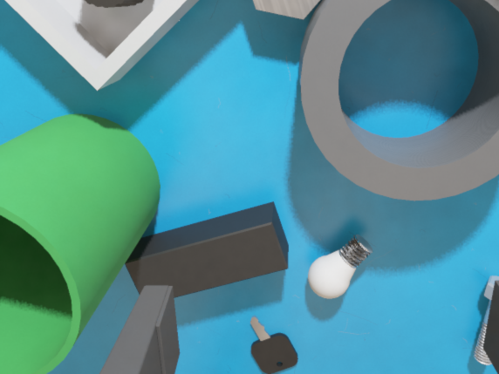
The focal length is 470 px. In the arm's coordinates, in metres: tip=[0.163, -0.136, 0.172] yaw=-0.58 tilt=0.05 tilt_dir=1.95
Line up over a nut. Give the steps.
Nut: at (287, 5)
Where the gripper would land: (310, 140)
Gap right in the picture ≈ -0.012 m
Gap up in the picture ≈ 0.071 m
Picture right, in the arm's axes = (cos(yaw), sin(yaw)) = (cos(-0.58), sin(-0.58)) = (0.836, -0.548)
Picture up, in the arm's axes = (-sin(yaw), cos(yaw)) = (0.548, 0.836)
Move = gap right * picture right + gap up * picture up = -0.012 * (0.836, -0.548) + 0.071 * (0.548, 0.836) = (0.029, 0.066) m
Target = tip + move = (0.163, -0.136) + (0.029, 0.066) = (0.192, -0.070) m
Length of the move = sqrt(0.029^2 + 0.066^2) = 0.072 m
Already lined up (within 0.02 m)? 0.072 >= 0.02, so no
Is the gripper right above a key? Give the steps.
Key: at (272, 350)
Where the gripper would land: (310, 140)
Gap right in the picture ≈ -0.023 m
Gap up in the picture ≈ -0.138 m
Picture right, in the arm's axes = (cos(yaw), sin(yaw)) = (cos(-0.58), sin(-0.58)) = (0.836, -0.548)
Picture up, in the arm's axes = (-sin(yaw), cos(yaw)) = (0.548, 0.836)
Move = gap right * picture right + gap up * picture up = -0.023 * (0.836, -0.548) + (-0.138) * (0.548, 0.836) = (-0.095, -0.103) m
Target = tip + move = (0.163, -0.136) + (-0.095, -0.103) = (0.068, -0.239) m
Length of the move = sqrt((-0.095)^2 + (-0.103)^2) = 0.140 m
Lined up (within 0.02 m)? 0.140 >= 0.02, so no
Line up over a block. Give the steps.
Block: at (212, 252)
Where the gripper would land: (310, 140)
Gap right in the picture ≈ -0.052 m
Gap up in the picture ≈ -0.053 m
Picture right, in the arm's axes = (cos(yaw), sin(yaw)) = (cos(-0.58), sin(-0.58)) = (0.836, -0.548)
Picture up, in the arm's axes = (-sin(yaw), cos(yaw)) = (0.548, 0.836)
Move = gap right * picture right + gap up * picture up = -0.052 * (0.836, -0.548) + (-0.053) * (0.548, 0.836) = (-0.073, -0.016) m
Target = tip + move = (0.163, -0.136) + (-0.073, -0.016) = (0.090, -0.152) m
Length of the move = sqrt((-0.073)^2 + (-0.016)^2) = 0.075 m
Already lined up (within 0.02 m)? 0.075 >= 0.02, so no
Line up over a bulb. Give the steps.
Bulb: at (338, 268)
Where the gripper would land: (310, 140)
Gap right in the picture ≈ 0.015 m
Gap up in the picture ≈ -0.068 m
Picture right, in the arm's axes = (cos(yaw), sin(yaw)) = (cos(-0.58), sin(-0.58)) = (0.836, -0.548)
Picture up, in the arm's axes = (-sin(yaw), cos(yaw)) = (0.548, 0.836)
Move = gap right * picture right + gap up * picture up = 0.015 * (0.836, -0.548) + (-0.068) * (0.548, 0.836) = (-0.025, -0.065) m
Target = tip + move = (0.163, -0.136) + (-0.025, -0.065) = (0.138, -0.201) m
Length of the move = sqrt((-0.025)^2 + (-0.065)^2) = 0.070 m
Already lined up (within 0.02 m)? 0.070 >= 0.02, so no
